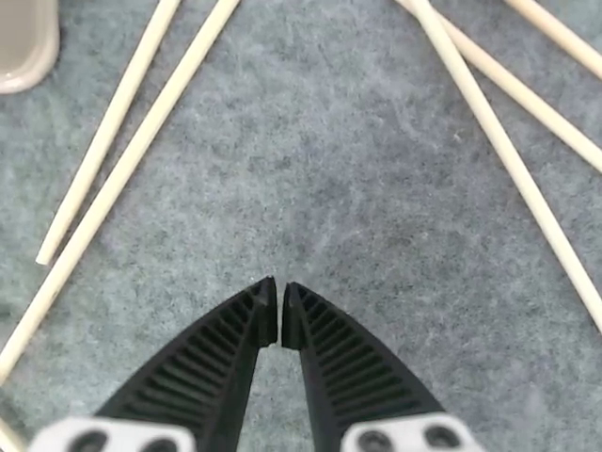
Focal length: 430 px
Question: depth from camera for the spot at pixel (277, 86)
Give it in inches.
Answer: The spot at pixel (277, 86) sits about 6.1 in away.

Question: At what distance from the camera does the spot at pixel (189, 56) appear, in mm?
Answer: I'd say 150 mm.

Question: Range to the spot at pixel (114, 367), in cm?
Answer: About 15.4 cm.

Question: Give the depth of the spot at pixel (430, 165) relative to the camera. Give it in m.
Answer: Around 0.155 m.

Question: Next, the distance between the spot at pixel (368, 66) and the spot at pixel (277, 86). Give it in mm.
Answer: Looks like 33 mm.

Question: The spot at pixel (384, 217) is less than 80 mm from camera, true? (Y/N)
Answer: N

